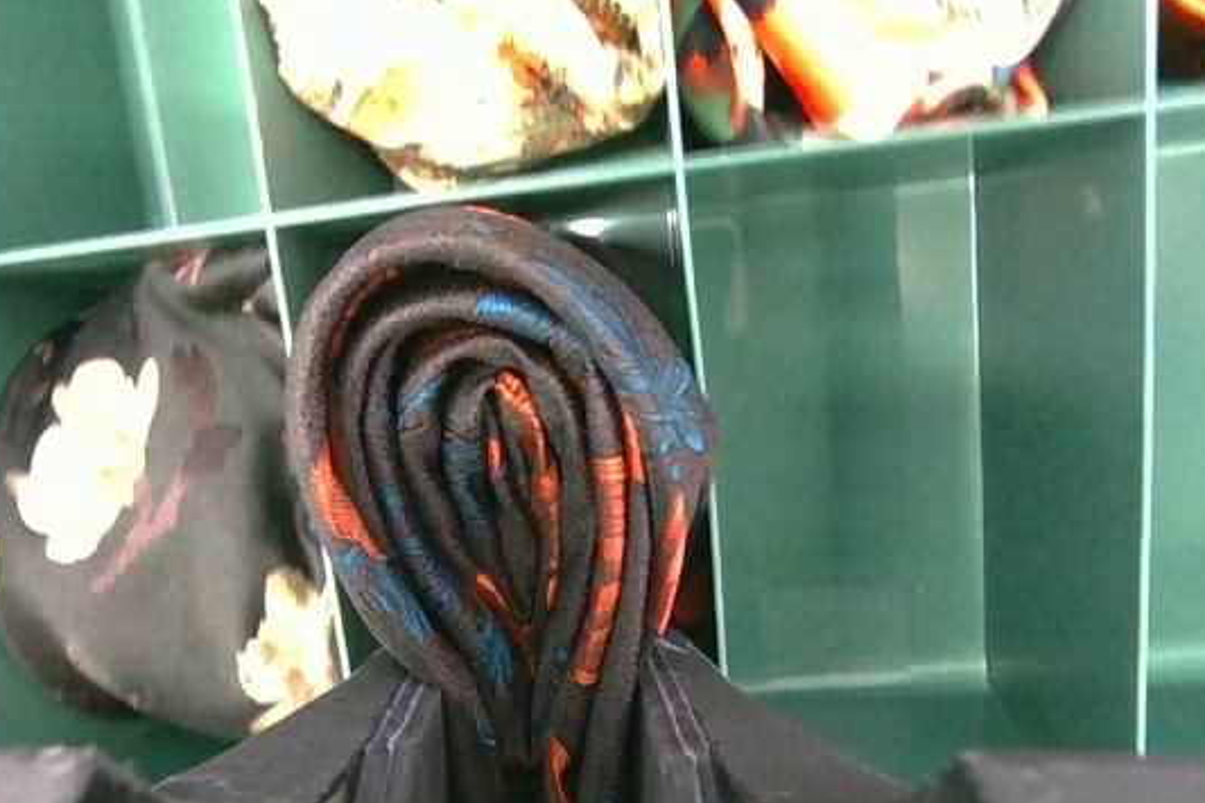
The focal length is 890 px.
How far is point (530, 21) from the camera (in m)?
0.124
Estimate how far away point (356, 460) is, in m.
0.103
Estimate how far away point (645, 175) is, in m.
0.120
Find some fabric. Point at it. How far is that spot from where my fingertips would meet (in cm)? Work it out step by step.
Where the fingertips would meet: at (527, 575), depth: about 14.9 cm
Fabric: at (500, 426), depth: about 10.6 cm
Forward = object depth - fingertip depth = 10.6 - 14.9 = -4.3 cm
Right of the fingertips: about -0.2 cm
Down from the fingertips: about -2.3 cm
Distance = sqrt(forward^2 + right^2 + down^2) = sqrt((-4.3)^2 + (-0.2)^2 + (-2.3)^2) = 4.9 cm
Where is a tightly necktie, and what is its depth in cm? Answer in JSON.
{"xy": [833, 30], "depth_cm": 11.3}
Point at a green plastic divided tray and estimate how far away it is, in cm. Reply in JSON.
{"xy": [980, 347], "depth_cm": 17.6}
